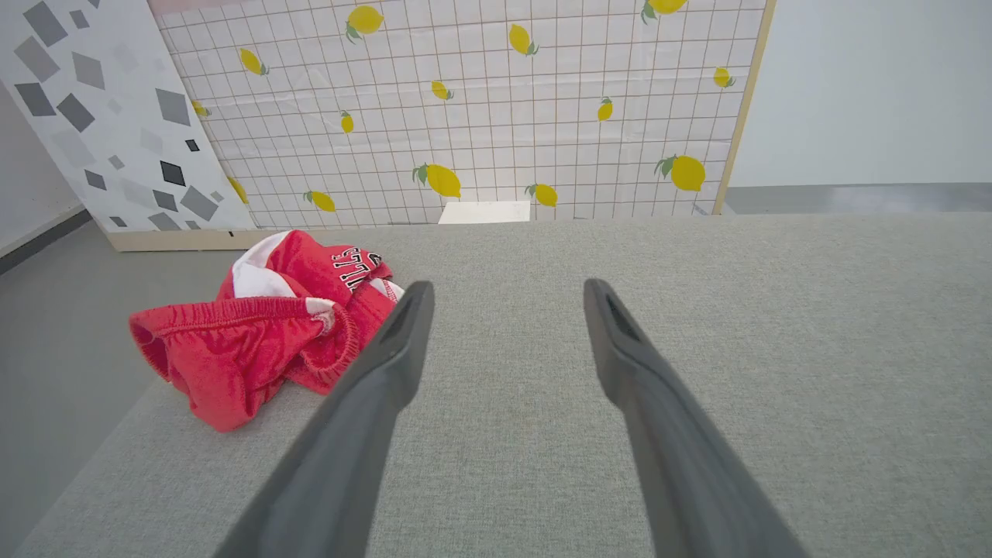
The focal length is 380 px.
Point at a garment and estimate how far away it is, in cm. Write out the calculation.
Position in the image: (308, 295)
Edge pixels: (237, 261), (311, 389)
Apparent span = √((311 − 237)² + (389 − 261)²) = 148 px
True span ≈ 11.0 cm
Distance = focal length × true span ÷ apparent span = 380 × 11.0 ÷ 148 = 28.2 cm
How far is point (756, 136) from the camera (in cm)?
100.7
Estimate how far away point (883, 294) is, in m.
0.30
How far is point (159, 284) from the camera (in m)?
1.08
